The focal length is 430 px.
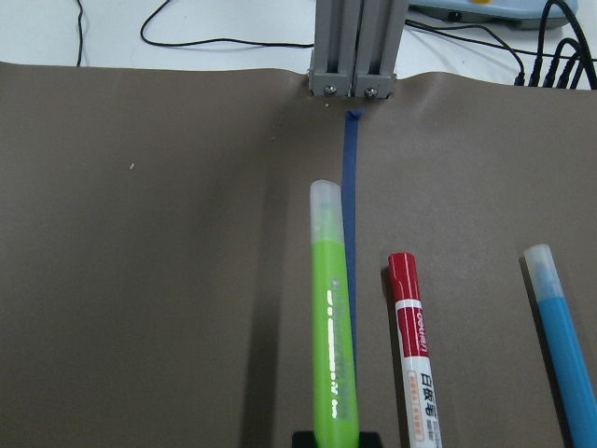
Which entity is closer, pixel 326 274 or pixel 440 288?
pixel 326 274

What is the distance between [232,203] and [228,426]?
143 millimetres

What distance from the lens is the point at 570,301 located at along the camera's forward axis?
264 mm

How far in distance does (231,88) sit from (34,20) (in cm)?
43.1

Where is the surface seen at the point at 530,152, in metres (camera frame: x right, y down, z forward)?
(0.176, -0.053, 0.327)

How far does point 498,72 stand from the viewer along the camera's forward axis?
537mm

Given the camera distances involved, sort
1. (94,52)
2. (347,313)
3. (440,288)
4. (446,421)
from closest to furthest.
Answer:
(347,313) → (446,421) → (440,288) → (94,52)

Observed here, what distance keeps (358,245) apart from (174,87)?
0.212 meters

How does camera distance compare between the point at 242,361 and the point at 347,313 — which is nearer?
the point at 347,313

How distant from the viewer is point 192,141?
1.094 ft

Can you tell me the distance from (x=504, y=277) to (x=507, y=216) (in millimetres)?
49

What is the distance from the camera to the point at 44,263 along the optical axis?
278 millimetres

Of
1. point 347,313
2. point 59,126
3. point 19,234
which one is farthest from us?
point 59,126

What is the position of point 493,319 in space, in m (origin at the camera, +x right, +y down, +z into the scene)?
(0.117, 0.058, 0.258)

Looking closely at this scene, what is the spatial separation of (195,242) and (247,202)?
0.046m

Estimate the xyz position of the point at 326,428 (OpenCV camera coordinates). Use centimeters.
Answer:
(0.9, 6.8, 14.1)

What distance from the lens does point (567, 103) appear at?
0.357 metres

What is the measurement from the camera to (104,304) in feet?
0.862

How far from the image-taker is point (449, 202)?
30.3 centimetres

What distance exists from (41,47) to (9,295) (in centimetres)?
44.2

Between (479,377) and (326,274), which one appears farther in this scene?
(479,377)

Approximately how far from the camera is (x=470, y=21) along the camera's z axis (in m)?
0.585

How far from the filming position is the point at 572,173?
31.7 cm
